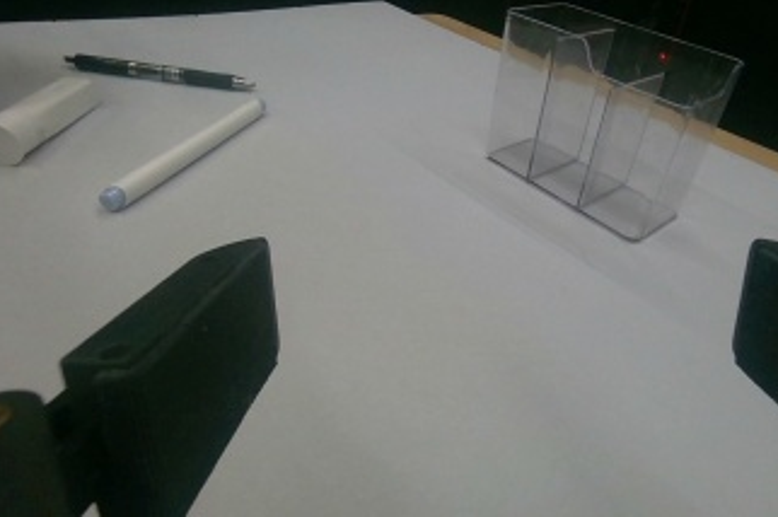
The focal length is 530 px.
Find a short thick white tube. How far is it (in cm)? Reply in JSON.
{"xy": [30, 119], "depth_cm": 30.5}
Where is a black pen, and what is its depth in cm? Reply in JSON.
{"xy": [160, 73], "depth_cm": 41.3}
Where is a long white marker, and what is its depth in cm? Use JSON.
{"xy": [184, 153], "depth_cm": 31.4}
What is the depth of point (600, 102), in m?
0.29
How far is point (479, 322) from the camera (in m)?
0.24
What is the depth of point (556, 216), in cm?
32.4
